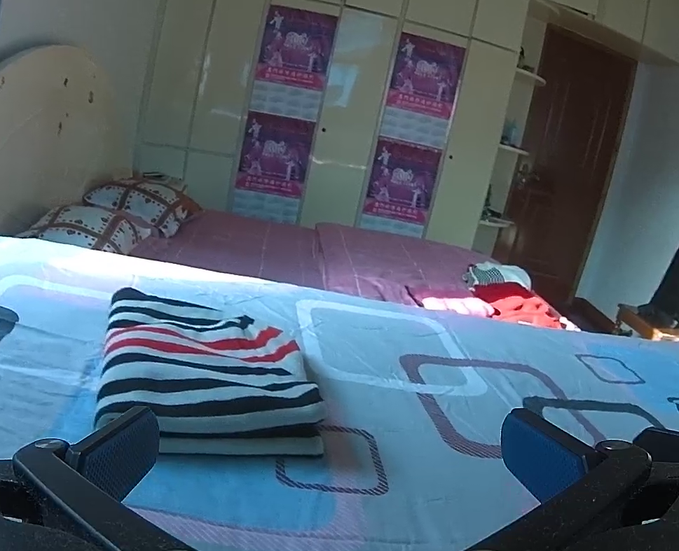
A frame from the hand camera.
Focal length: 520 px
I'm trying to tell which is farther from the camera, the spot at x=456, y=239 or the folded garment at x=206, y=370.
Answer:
spot at x=456, y=239
